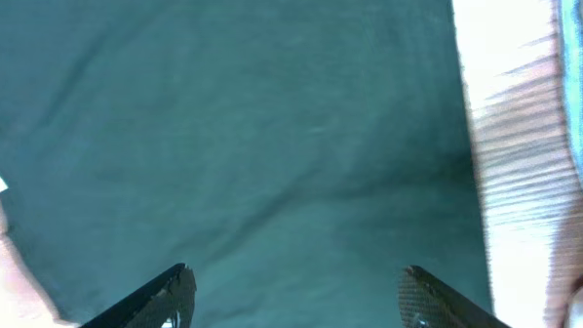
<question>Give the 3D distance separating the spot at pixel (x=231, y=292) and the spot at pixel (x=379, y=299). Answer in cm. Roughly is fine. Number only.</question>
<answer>15</answer>
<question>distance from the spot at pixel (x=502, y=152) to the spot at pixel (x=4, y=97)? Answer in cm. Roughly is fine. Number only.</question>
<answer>52</answer>
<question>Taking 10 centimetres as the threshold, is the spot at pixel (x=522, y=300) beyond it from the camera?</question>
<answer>Yes</answer>
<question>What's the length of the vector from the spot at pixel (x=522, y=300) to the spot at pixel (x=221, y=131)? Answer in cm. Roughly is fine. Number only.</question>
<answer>23</answer>
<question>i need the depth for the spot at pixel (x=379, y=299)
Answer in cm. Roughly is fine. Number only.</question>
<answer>23</answer>
